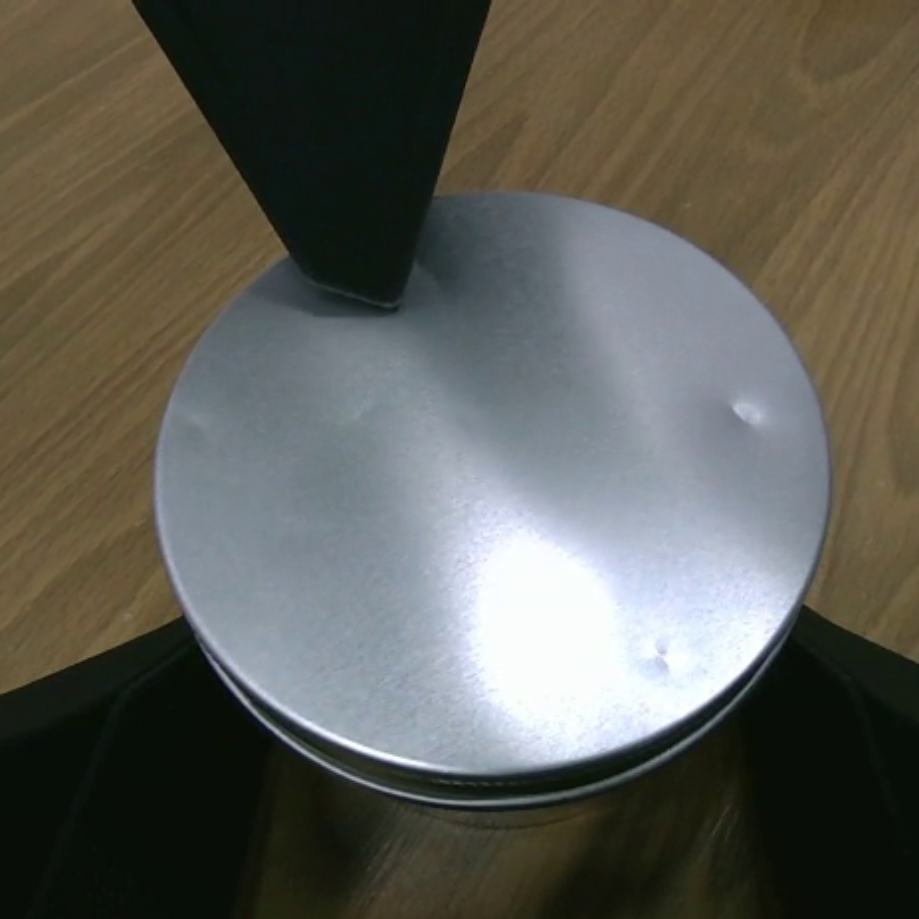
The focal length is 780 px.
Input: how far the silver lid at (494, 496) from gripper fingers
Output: Approximately 62 mm.
